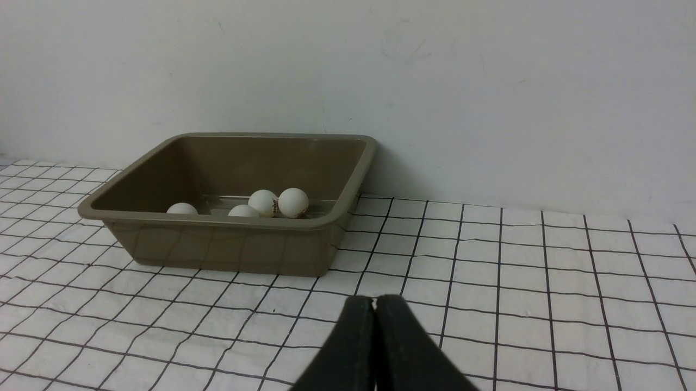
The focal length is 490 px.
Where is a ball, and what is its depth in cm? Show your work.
Location: (293, 201)
Edge pixels: (278, 203), (308, 203)
Apparent size = 308 − 278 = 30 px
True size ≈ 3.9 cm
Depth = focal length × true size ÷ apparent size = 490 × 3.9 ÷ 30 = 63.7 cm
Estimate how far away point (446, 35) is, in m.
0.56
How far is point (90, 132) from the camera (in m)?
0.84
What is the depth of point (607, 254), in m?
0.54
